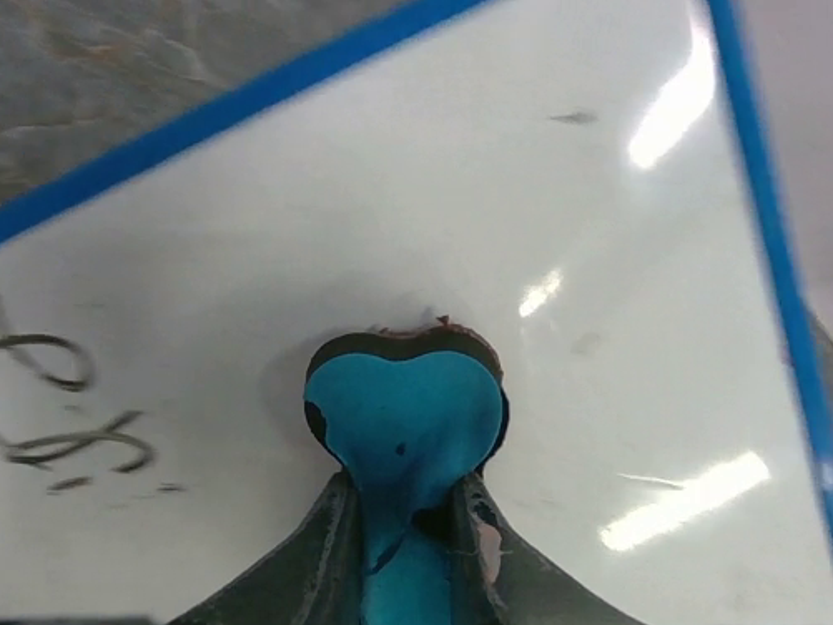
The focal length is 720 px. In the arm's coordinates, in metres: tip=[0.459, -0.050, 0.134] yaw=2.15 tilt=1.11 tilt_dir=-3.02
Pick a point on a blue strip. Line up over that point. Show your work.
Blue strip: at (739, 80)
Spot straight below the gripper: (170, 470)
Error right in the picture: about 0.030 m
Error up in the picture: about 0.075 m
Picture right, in the arm's axes = (cos(yaw), sin(yaw)) = (cos(2.15), sin(2.15)) = (-0.547, 0.837)
Picture up, in the arm's axes = (-sin(yaw), cos(yaw)) = (-0.837, -0.547)
Move = error right * picture right + error up * picture up = 0.030 * (-0.547, 0.837) + 0.075 * (-0.837, -0.547) = (-0.079, -0.016) m
Goal = tip + move = (0.459, -0.050) + (-0.079, -0.016) = (0.380, -0.066) m
Distance to move = sqrt((-0.079)^2 + (-0.016)^2) = 0.081 m
Lined up before the move (within 0.02 m)? 0.081 >= 0.02, so no
